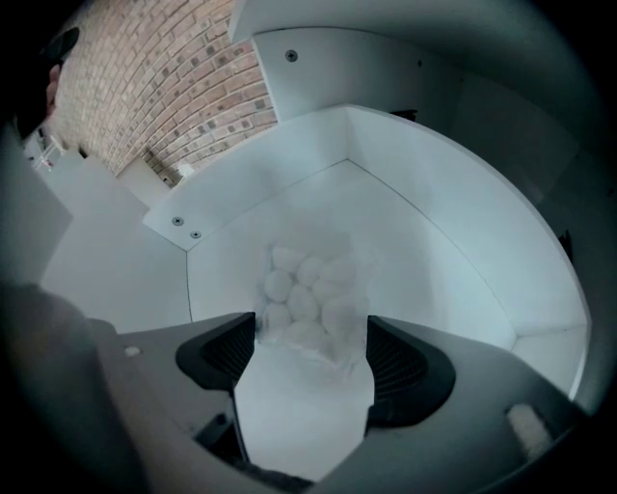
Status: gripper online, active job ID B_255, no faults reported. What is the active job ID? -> The job ID is B_255.
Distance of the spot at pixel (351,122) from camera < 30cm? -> yes
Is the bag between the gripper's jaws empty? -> No, it isn't.
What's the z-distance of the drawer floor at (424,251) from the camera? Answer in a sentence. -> Its depth is about 11.3cm.
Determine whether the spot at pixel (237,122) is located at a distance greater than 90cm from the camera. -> no
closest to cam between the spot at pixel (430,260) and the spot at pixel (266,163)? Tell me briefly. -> Going with the spot at pixel (430,260).
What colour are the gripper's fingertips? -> The gripper's fingertips are black.
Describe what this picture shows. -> A gripper with two ribbed fingertips reaches into an open white drawer towards a clear bag of white, egg-shaped objects, with a brick-patterned surface visible at the upper left.
